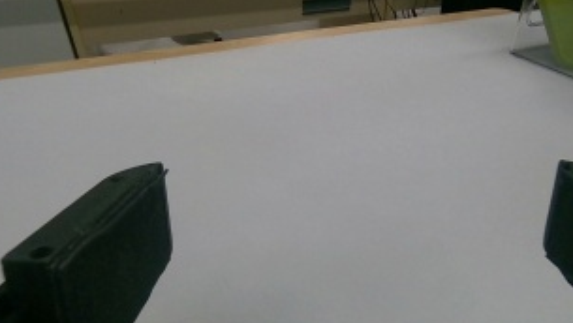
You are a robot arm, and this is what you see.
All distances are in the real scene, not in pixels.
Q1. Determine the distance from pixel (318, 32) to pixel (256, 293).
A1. ~45.6 cm

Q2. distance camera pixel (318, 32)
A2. ~56.8 cm

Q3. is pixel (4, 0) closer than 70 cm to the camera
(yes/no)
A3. no

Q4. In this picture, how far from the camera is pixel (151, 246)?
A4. ~8.5 cm

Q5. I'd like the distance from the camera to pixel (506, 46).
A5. ~46.1 cm

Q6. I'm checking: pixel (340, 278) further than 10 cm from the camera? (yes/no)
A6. yes

